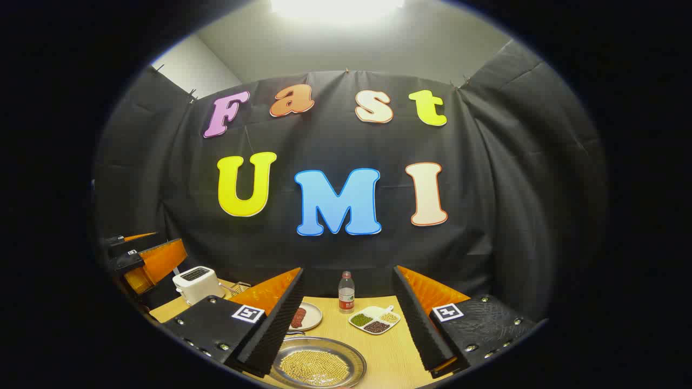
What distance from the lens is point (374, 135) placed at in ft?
2.31

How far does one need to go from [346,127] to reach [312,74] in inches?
18.10

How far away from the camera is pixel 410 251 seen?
682mm

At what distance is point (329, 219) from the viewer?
0.69 meters

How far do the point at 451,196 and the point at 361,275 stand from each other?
567mm

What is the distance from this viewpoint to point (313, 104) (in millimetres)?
704

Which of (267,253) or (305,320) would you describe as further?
(267,253)

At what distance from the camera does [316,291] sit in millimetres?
677

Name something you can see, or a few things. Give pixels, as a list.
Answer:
- white toaster (194, 284)
- pot (318, 367)
- water bottle (346, 293)

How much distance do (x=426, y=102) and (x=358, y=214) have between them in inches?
29.81

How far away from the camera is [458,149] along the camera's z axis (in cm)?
69.9

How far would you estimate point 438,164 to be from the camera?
2.286 ft

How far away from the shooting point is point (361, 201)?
688 millimetres

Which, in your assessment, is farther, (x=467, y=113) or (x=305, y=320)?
(x=467, y=113)

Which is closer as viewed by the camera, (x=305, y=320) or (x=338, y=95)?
(x=305, y=320)

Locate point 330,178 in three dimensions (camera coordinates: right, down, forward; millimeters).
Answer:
(-69, -93, 694)

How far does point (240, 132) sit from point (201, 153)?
277 millimetres

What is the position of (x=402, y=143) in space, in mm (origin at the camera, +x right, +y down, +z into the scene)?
(245, -279, 705)
